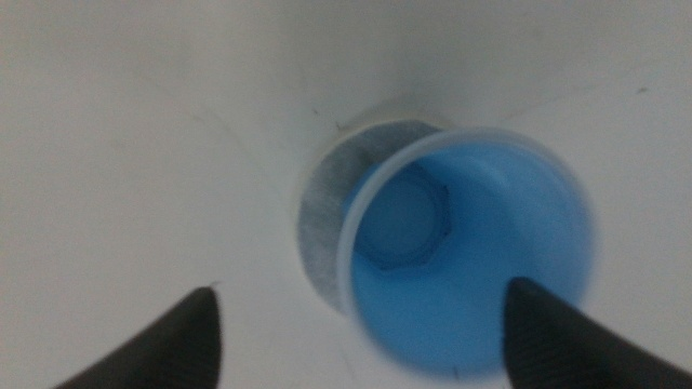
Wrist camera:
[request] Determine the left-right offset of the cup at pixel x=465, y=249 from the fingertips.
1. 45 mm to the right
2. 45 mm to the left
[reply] 1.
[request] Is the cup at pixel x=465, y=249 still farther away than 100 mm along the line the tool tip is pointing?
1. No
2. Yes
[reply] 1.
